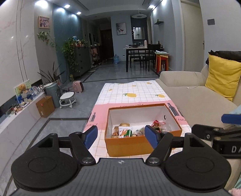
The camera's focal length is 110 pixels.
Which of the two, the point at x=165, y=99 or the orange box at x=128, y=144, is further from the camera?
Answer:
The point at x=165, y=99 is deeper.
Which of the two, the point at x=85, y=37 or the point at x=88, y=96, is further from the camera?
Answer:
The point at x=85, y=37 is deeper.
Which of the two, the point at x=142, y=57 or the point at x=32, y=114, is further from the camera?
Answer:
The point at x=142, y=57 is deeper.
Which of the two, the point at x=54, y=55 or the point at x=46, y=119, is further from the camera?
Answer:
The point at x=54, y=55 is deeper.
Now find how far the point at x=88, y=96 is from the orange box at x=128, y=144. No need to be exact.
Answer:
Around 176 cm.
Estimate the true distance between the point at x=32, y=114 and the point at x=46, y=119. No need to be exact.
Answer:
Just about 24 cm.
